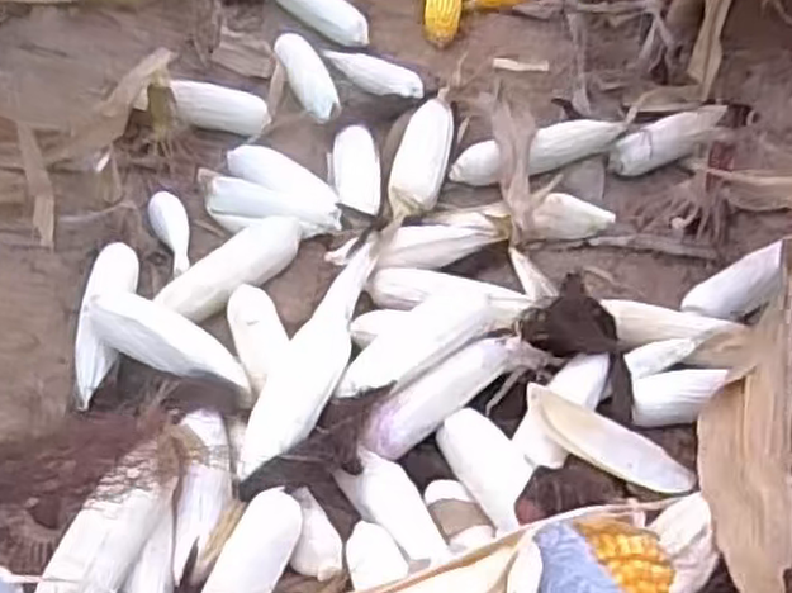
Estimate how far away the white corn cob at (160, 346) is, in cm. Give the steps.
Endpoints: (89, 307), (251, 385)
Physical size: about 18.5 cm
Apparent size = sqrt((251 - 89)^2 + (385 - 307)^2) = 180 px
Focal length: about 980 px
Distance = focal length * physical size / apparent size = 980 * 18.5 / 180 = 100.7 cm
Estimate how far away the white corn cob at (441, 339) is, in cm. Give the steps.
Endpoints: (336, 395), (505, 299)
Physical size: about 19.4 cm
Apparent size = sqrt((505 - 336)^2 + (395 - 299)^2) = 194 px
Distance = focal length * physical size / apparent size = 980 * 19.4 / 194 = 98.0 cm
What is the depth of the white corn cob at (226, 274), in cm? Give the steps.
Endpoints: (171, 310), (301, 223)
Physical size: about 17.5 cm
Apparent size = sqrt((301 - 171)^2 + (310 - 223)^2) = 156 px
Distance = focal length * physical size / apparent size = 980 * 17.5 / 156 = 109.9 cm
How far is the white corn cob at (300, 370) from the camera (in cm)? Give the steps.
Endpoints: (381, 235), (241, 478)
Physical size: about 28.0 cm
Apparent size = sqrt((381 - 241)^2 + (478 - 235)^2) = 280 px
Distance = focal length * physical size / apparent size = 980 * 28.0 / 280 = 98.0 cm
